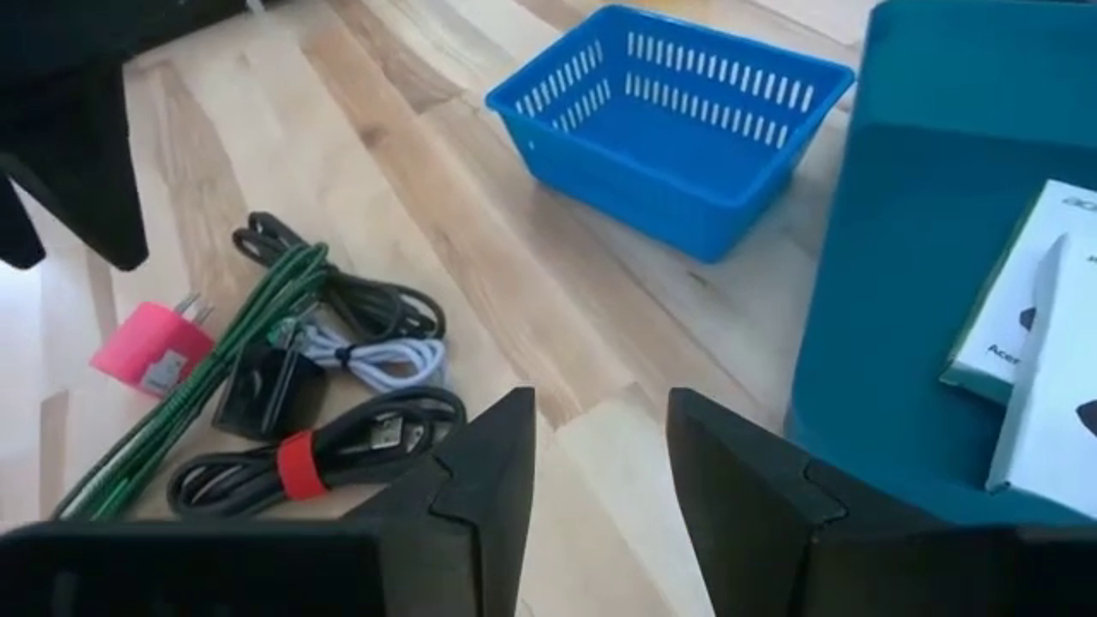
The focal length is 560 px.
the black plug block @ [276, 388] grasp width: 0.039m
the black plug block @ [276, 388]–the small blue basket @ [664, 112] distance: 0.273m
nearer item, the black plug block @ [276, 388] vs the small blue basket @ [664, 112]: The black plug block
